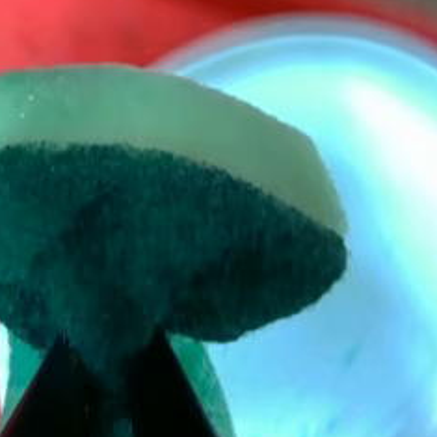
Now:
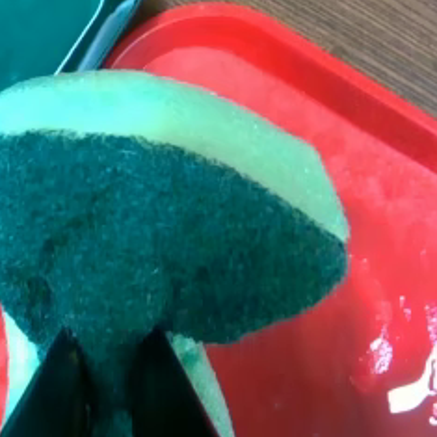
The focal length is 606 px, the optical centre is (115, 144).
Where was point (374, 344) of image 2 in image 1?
hidden
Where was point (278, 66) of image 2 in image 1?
out of view
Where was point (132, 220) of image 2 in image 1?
moved
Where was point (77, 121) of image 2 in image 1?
moved
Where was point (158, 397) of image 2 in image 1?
on the gripper
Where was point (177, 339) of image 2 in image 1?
on the gripper
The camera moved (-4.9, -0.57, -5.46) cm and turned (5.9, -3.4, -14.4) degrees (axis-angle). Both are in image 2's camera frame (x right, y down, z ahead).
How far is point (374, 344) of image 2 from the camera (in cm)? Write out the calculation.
In image 1: hidden, so can't triangulate
Depth ~ 25.4 cm
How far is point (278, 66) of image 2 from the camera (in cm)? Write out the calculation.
In image 1: out of view, so can't triangulate
Depth ~ 23.5 cm
